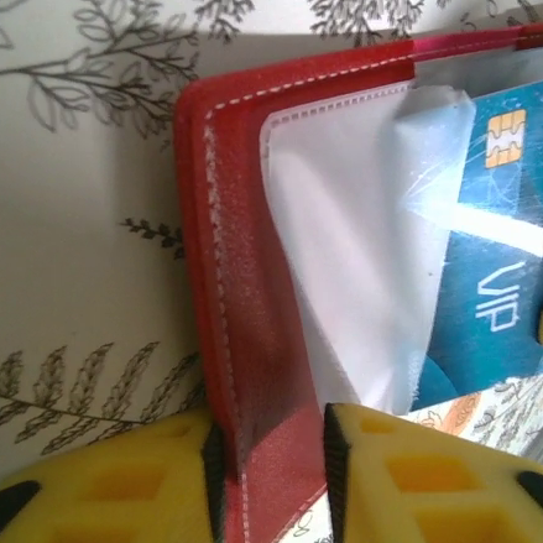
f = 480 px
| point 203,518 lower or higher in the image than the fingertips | lower |
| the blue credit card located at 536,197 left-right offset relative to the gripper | right: 0.059 m |
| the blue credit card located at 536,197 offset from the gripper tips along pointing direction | 0.034 m |
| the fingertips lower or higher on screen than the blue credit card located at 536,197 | lower |
